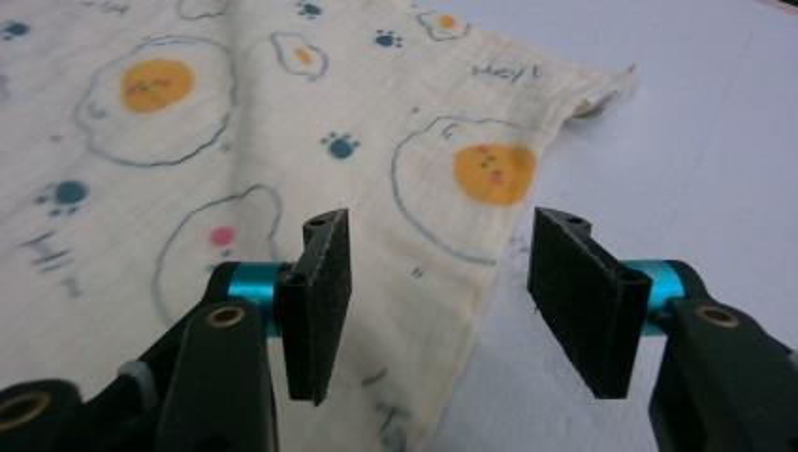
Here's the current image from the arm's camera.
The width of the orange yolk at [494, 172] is 3.4 centimeters.
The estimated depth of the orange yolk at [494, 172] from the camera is 17.3 centimeters.
